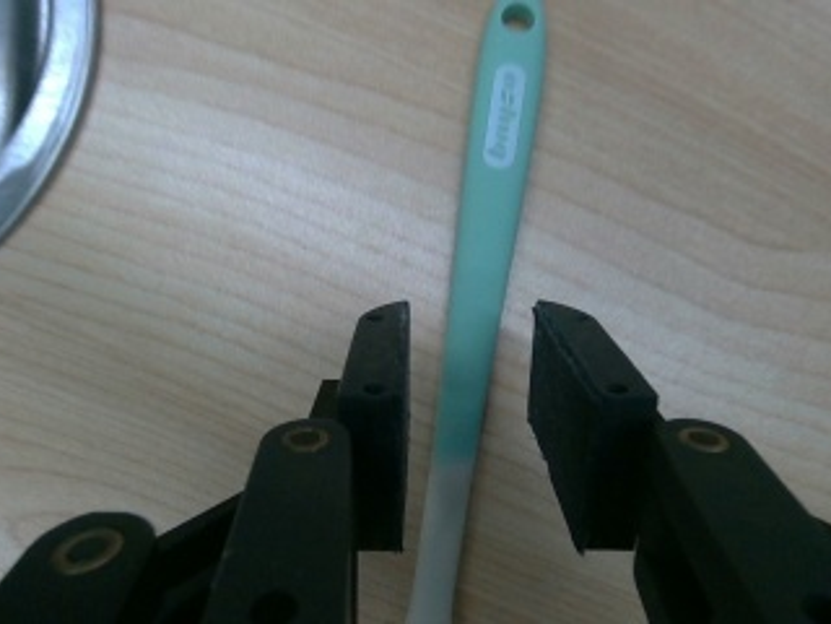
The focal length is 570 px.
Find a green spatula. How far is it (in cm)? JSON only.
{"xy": [486, 248], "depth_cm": 12.7}
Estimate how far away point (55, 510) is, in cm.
12.6
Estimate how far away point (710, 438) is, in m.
0.07
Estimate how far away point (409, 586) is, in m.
0.12
